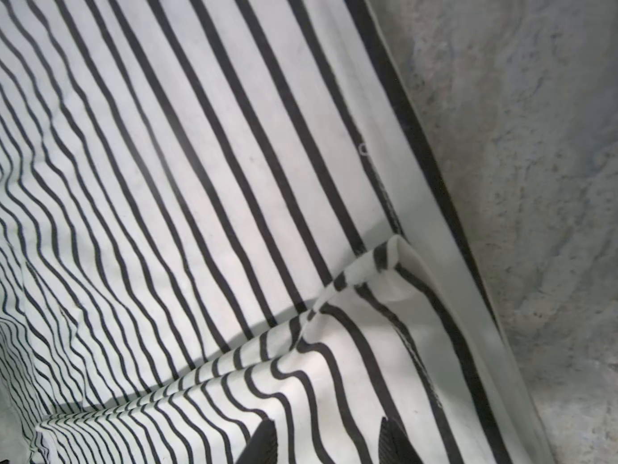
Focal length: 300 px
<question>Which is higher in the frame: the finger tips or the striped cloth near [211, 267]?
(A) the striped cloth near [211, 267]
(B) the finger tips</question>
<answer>(A)</answer>
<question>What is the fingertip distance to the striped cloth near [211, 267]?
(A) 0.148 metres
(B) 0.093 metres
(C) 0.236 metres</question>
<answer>(B)</answer>
